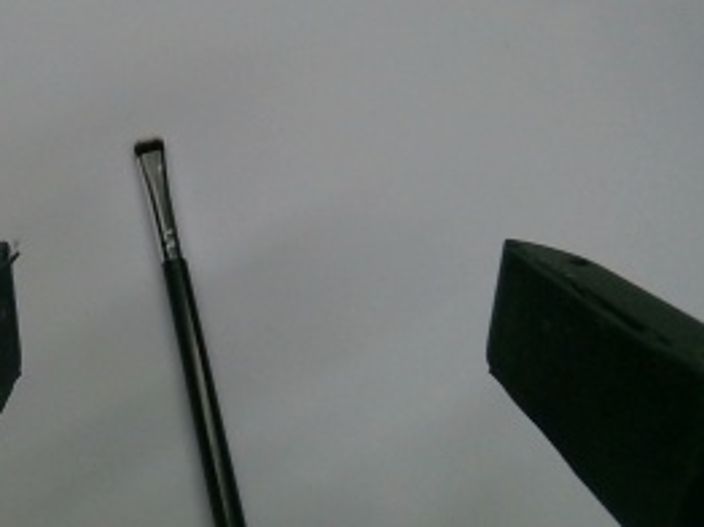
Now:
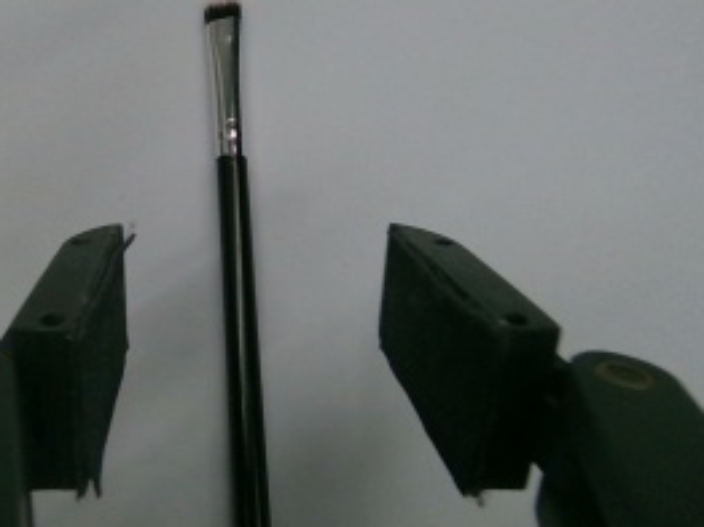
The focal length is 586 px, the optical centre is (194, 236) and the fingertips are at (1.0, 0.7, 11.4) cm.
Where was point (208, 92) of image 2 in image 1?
[146, 211]
